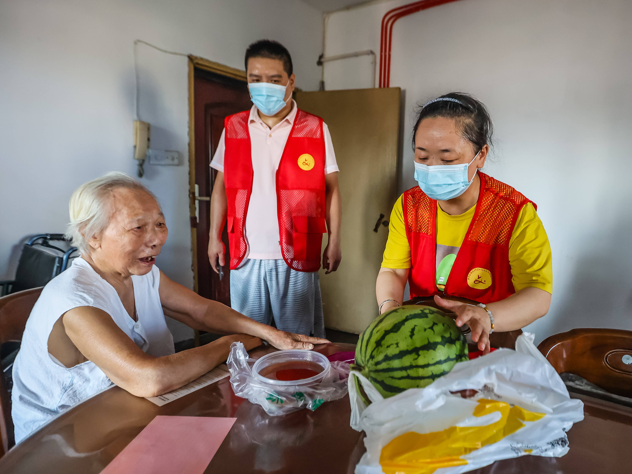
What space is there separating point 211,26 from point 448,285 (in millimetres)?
2671

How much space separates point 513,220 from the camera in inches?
54.7

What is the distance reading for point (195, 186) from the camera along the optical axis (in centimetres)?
300

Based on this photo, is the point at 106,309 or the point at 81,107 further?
the point at 81,107

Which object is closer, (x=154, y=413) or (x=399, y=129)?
(x=154, y=413)

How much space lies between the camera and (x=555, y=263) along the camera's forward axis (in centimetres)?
291

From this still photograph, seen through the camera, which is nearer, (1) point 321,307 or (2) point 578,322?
(1) point 321,307

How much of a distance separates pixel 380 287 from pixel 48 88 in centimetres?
216

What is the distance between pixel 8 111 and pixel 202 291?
1.71 m

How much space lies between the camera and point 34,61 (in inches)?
83.9

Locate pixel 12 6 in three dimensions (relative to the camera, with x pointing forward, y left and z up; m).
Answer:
(2.03, 1.59, 1.21)

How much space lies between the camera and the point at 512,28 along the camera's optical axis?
2954 millimetres

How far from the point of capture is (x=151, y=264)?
1286 mm

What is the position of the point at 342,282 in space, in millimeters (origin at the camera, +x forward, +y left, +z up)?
(3579, -242, -412)

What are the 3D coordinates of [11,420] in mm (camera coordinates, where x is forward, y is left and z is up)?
(937, 738, -443)

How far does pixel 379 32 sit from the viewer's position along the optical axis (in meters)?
3.57

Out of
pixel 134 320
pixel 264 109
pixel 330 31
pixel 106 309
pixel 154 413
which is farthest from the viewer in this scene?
pixel 330 31

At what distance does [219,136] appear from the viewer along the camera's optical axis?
10.5ft

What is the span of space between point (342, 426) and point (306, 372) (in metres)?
0.17

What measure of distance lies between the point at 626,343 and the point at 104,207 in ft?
5.12

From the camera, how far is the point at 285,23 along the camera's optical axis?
3.54 metres

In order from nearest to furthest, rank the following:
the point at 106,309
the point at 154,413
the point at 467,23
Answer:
the point at 154,413, the point at 106,309, the point at 467,23

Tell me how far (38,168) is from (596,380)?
271 cm
